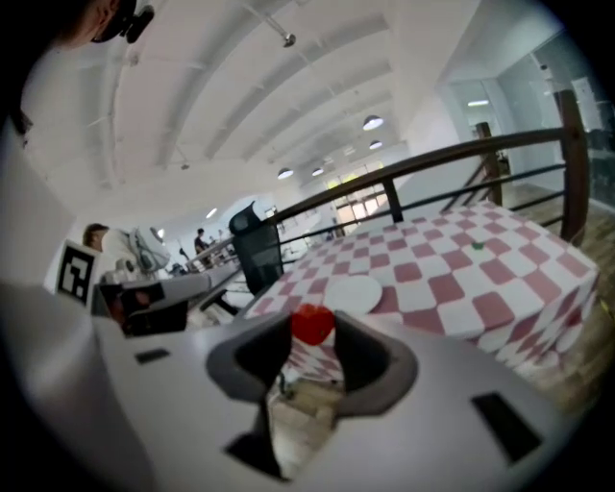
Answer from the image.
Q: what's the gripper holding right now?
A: it has a small red object between its fingertips.
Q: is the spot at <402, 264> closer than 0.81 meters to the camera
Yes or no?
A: yes
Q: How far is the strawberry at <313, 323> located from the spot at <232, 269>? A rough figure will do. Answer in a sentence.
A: distance from the strawberry at <313, 323> to the spot at <232, 269> is roughly 1.33 meters
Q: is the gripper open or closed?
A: partly closed, with a gap between the fingers
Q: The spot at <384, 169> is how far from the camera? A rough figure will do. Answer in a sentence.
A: The camera's distance to the spot at <384, 169> comes out to 0.61 meters.
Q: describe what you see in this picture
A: a fisheye view from a gripper in front of a table with a red and white checkered cloth and a white plate, in a bright room with a railing and a few people in the background.
